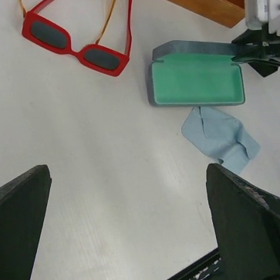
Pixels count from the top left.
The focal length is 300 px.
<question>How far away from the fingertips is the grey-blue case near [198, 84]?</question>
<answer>I'd put it at 349 mm.</answer>
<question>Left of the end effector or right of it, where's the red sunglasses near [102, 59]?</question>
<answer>Looks like left.</answer>
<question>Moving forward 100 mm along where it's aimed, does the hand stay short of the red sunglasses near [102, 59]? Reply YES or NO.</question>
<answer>YES</answer>
